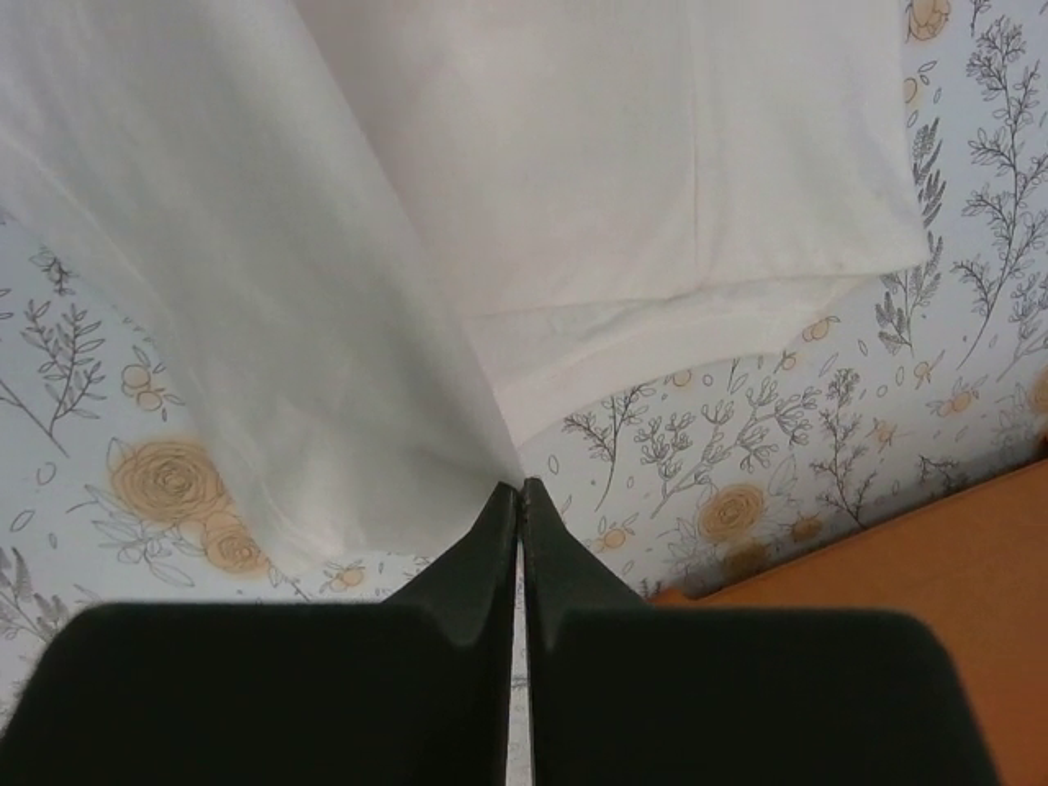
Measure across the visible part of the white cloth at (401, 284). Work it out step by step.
Real size ≈ 28.2 cm
Edge pixels: (102, 284), (850, 284)
Size in the image = 850 - 102 = 748 px
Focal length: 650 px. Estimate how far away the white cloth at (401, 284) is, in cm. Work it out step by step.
Depth = focal length × real size / size in the image = 650 × 28.2 / 748 = 24.5 cm
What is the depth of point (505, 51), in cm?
20.6
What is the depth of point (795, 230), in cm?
25.6
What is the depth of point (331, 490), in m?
0.221
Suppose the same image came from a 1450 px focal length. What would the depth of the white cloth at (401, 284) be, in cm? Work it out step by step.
Depth = focal length × real size / size in the image = 1450 × 28.2 / 748 = 54.7 cm
